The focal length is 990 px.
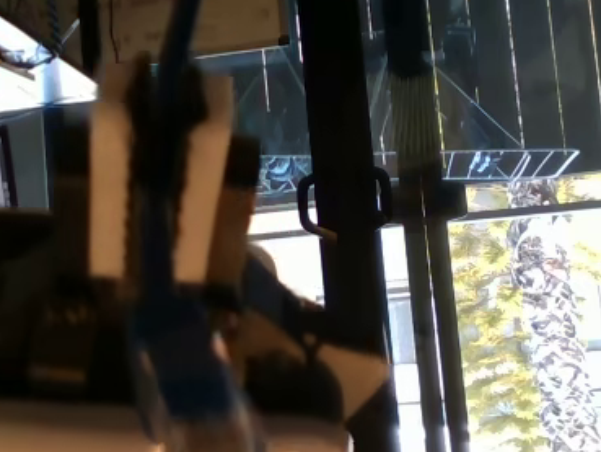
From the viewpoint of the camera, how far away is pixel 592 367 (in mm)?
2626

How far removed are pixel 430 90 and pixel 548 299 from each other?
0.627 meters

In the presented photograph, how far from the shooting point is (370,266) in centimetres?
236.7

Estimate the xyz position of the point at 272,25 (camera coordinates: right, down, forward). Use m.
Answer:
(-0.069, -0.494, 2.454)

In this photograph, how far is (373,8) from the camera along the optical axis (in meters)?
2.620

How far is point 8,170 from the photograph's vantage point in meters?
2.050

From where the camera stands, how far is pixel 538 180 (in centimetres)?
262.0

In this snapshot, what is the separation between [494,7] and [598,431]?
1132 mm

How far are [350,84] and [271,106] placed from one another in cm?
34.7

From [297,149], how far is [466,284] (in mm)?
580

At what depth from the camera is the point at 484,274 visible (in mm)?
2647

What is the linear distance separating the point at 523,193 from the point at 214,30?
2.973 ft

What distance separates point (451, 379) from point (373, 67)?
85.4 centimetres

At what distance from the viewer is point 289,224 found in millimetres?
2740

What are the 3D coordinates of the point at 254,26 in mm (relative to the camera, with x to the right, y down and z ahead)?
(-113, -492, 2460)

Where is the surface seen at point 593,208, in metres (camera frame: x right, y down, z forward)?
(0.757, -0.046, 2.615)

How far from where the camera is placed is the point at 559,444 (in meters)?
2.636

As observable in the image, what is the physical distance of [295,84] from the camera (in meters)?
2.676
